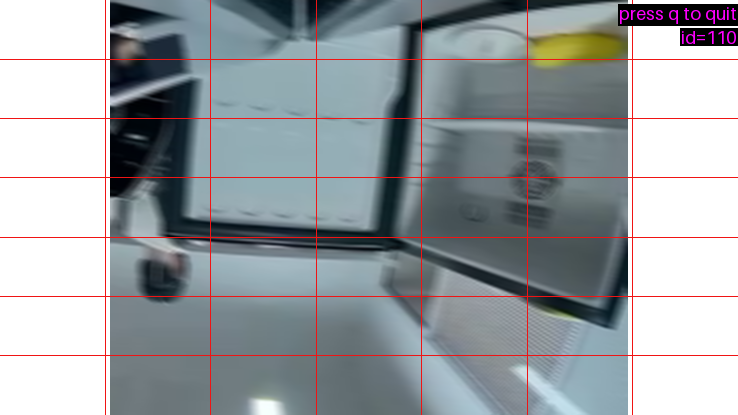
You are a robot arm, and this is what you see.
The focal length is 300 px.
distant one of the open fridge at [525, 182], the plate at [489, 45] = the open fridge
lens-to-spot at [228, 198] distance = 0.45 metres
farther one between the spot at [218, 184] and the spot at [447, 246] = the spot at [447, 246]
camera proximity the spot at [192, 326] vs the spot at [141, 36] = the spot at [141, 36]
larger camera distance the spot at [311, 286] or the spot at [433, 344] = the spot at [311, 286]
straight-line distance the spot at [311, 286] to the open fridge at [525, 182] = 2.62 metres
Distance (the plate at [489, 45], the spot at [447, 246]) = 0.38 metres
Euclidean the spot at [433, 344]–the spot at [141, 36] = 2.53 metres
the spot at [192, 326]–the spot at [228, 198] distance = 2.74 metres
